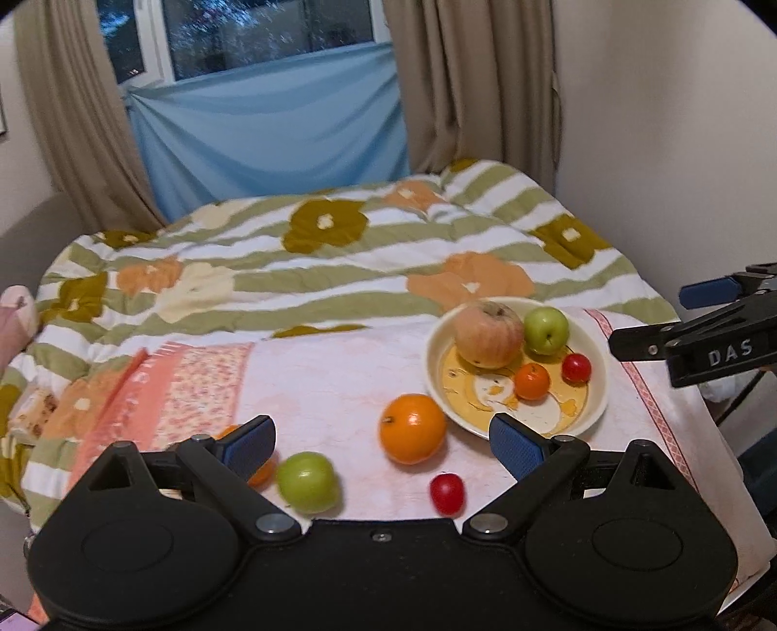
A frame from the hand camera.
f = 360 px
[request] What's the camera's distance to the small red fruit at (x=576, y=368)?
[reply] Roughly 33.4 cm
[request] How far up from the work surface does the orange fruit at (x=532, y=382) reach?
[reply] Roughly 3.6 cm
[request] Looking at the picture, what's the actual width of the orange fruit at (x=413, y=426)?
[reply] Roughly 5.7 cm
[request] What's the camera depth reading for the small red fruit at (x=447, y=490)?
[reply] Roughly 26.7 cm
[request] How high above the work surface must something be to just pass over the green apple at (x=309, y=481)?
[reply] Roughly 4.7 cm
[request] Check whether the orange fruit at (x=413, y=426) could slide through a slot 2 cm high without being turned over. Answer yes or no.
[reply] No
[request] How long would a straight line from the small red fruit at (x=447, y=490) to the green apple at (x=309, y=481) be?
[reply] Roughly 10.9 cm
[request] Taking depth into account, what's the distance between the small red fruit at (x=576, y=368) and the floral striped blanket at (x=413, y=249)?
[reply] Roughly 60.6 cm
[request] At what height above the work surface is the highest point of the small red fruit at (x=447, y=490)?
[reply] Roughly 2.3 cm
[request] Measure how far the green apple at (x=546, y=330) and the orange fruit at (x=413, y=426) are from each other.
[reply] Roughly 17.9 cm
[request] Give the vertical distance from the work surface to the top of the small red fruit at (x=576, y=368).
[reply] Roughly 3.1 cm
